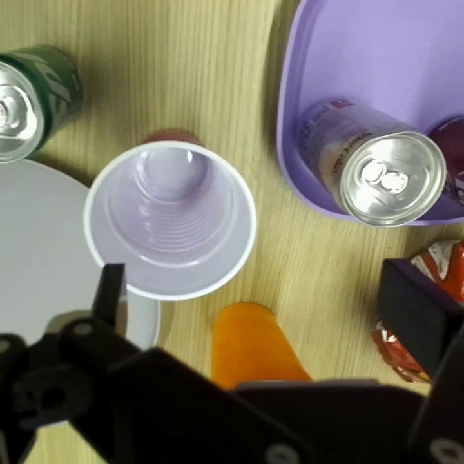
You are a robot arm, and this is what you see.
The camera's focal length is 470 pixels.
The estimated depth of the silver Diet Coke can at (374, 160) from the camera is 250 mm.
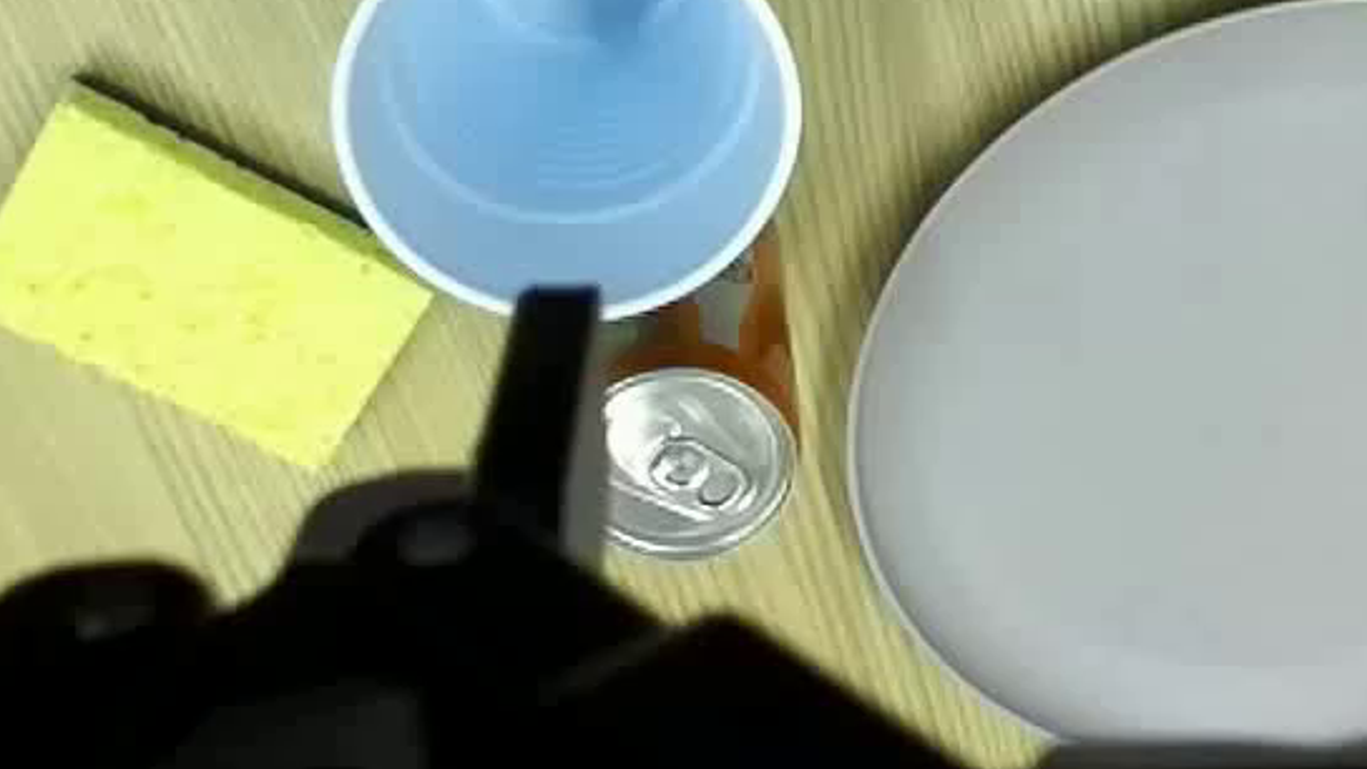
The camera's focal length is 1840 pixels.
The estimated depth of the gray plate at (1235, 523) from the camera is 555 mm.
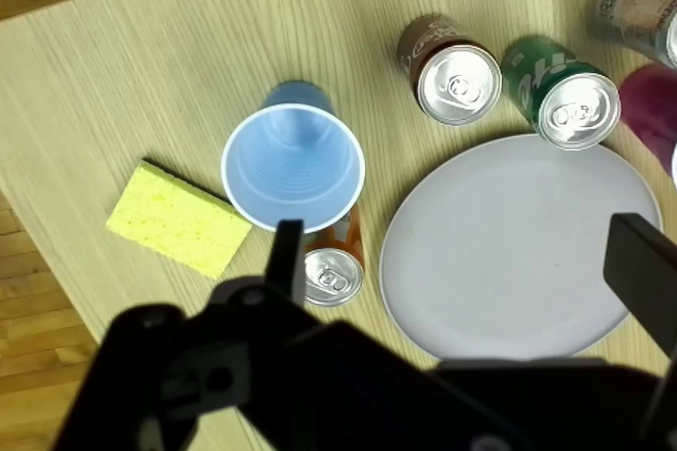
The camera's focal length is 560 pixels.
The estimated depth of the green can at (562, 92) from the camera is 362 mm.
